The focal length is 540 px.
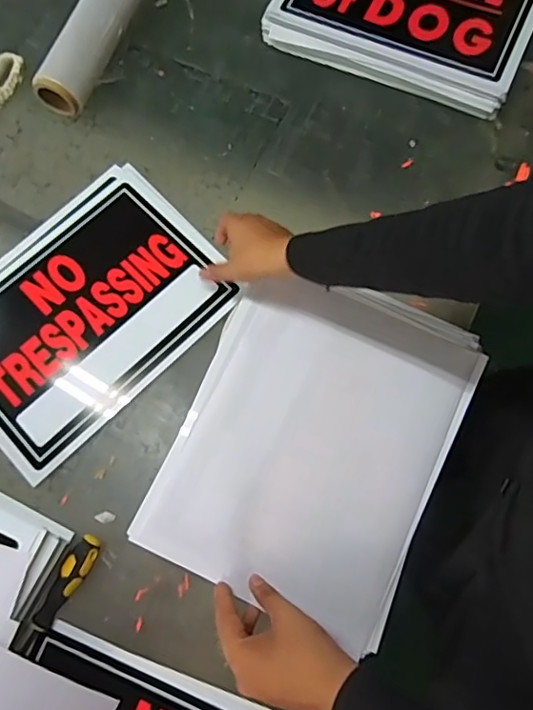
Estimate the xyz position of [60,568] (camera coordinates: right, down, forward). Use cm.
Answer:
(-22.0, 22.7, 57.3)

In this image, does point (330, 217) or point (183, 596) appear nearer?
point (183, 596)

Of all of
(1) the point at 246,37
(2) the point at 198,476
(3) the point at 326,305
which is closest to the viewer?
(2) the point at 198,476

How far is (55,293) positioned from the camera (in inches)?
27.21

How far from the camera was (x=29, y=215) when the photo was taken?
0.738 metres

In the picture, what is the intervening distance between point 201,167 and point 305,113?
17.3 centimetres

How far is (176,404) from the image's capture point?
0.651 m

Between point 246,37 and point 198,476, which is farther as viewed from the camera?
point 246,37

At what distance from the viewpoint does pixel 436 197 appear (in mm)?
749

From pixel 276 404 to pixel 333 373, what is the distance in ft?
0.241

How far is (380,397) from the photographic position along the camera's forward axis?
0.578 metres

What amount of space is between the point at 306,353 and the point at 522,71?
565 mm

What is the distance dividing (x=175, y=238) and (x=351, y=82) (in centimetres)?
35.5

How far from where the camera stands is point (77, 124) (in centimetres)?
77.9

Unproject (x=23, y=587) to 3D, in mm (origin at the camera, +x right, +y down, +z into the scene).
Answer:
(-241, 230, 532)

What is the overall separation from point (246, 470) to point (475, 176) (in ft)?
1.719

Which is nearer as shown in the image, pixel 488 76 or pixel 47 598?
pixel 47 598

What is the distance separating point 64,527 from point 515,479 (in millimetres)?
465

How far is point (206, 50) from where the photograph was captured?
2.682 ft

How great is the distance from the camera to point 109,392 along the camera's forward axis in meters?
0.658

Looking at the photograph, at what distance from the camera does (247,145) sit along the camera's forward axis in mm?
770

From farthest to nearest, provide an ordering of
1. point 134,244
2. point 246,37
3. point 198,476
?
point 246,37
point 134,244
point 198,476

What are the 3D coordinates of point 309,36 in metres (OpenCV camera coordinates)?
(0.062, -0.464, 0.783)
